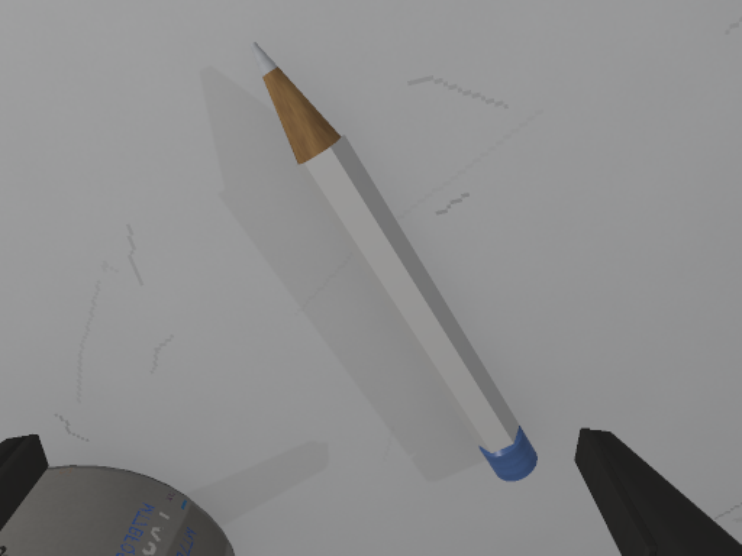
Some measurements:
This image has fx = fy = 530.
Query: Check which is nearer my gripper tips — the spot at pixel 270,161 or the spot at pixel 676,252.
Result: The spot at pixel 270,161
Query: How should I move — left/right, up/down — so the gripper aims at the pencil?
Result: Right by 15 millimetres, up by 24 millimetres
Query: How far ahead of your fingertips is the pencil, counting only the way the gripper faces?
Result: About 17 millimetres
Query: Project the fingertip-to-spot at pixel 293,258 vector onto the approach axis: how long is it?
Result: About 27 millimetres
